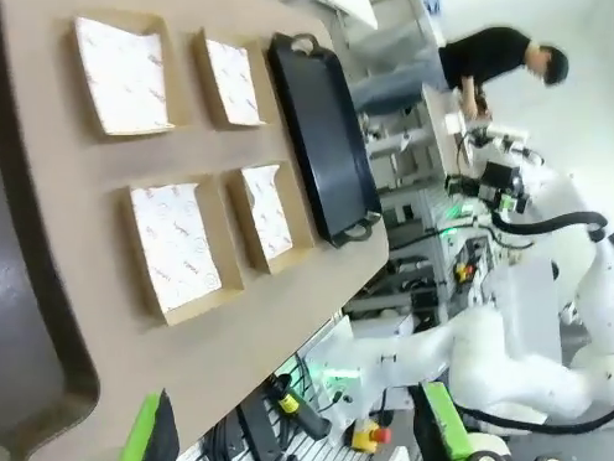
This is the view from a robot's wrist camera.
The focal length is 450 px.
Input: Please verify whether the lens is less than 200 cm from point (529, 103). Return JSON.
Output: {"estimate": false}
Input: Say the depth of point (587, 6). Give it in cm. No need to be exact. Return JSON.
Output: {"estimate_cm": 314}
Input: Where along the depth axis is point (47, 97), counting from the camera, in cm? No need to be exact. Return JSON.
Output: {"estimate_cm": 36}
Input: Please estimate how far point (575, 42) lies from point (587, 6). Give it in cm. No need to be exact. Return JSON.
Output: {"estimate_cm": 38}
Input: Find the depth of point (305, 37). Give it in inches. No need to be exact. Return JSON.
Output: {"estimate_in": 33}
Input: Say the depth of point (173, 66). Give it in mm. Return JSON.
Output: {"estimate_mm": 506}
